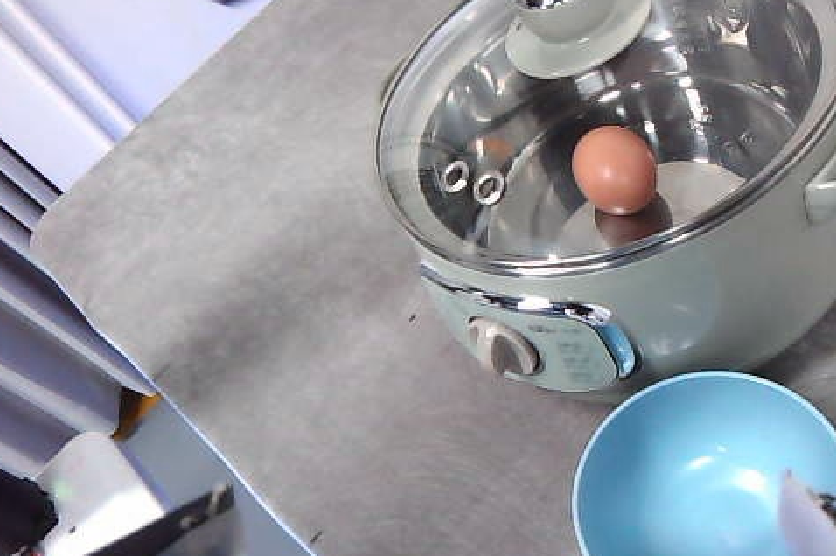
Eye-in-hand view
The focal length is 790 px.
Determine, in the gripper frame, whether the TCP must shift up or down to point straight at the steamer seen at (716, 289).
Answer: Down.
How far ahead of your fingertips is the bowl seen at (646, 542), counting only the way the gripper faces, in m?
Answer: 0.205 m.
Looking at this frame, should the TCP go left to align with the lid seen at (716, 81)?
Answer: No.
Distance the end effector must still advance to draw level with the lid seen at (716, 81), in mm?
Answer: 359 mm.
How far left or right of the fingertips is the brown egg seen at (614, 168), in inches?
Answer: Right 2.0 in.
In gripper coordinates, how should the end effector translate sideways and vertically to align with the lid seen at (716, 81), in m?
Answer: Right 0.112 m; up 0.056 m.
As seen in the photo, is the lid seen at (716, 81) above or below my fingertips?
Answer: Above.
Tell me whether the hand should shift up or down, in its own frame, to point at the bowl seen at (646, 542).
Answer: Down.
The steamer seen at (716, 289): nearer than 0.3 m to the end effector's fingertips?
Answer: Yes.
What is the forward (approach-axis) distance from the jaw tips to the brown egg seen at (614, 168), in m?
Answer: 0.315 m.
